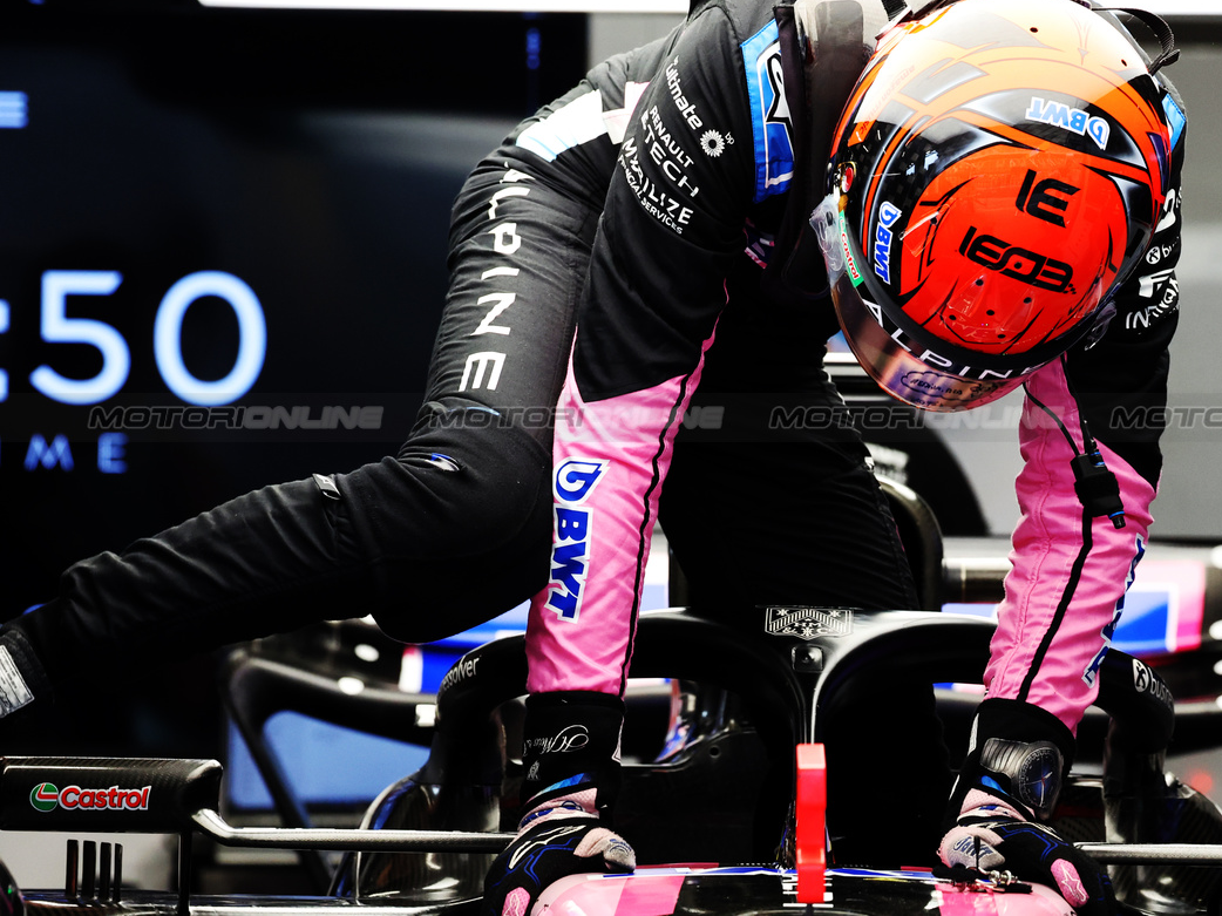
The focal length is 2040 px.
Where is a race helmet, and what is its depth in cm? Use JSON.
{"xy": [990, 194], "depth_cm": 144.0}
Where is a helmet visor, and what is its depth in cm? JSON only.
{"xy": [897, 344], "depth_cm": 153.4}
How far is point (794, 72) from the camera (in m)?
1.592
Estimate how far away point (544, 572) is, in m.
1.625
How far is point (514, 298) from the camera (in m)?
1.730
